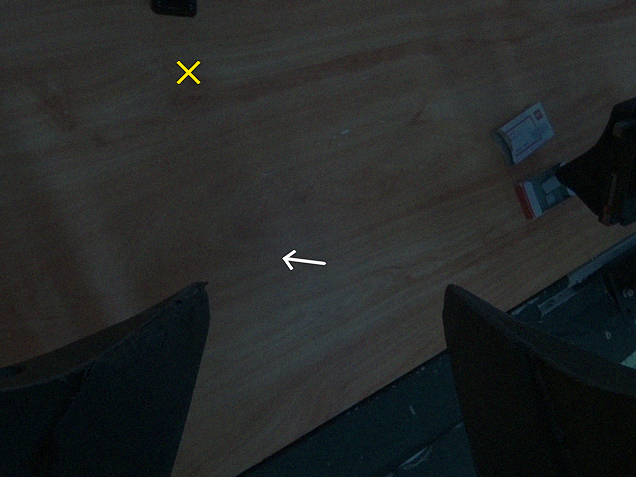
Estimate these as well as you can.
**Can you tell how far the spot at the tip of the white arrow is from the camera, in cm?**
about 33.7 centimeters

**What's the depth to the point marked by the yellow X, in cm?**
about 32.1 centimeters

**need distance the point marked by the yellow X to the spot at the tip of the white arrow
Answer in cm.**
about 15.7 centimeters

